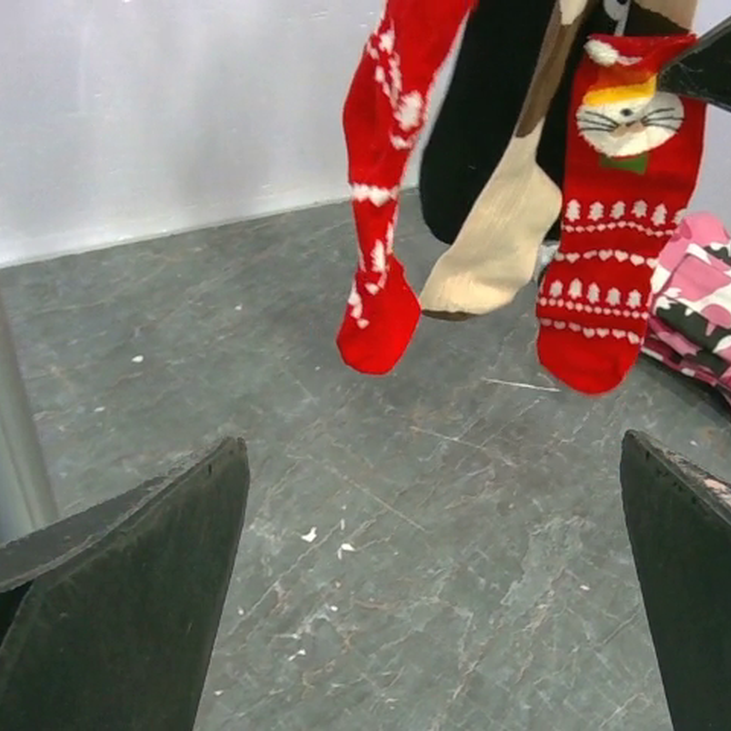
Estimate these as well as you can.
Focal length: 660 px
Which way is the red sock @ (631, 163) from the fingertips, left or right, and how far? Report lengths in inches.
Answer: 4.7 inches right
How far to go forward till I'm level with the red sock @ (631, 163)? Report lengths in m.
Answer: 0.266 metres
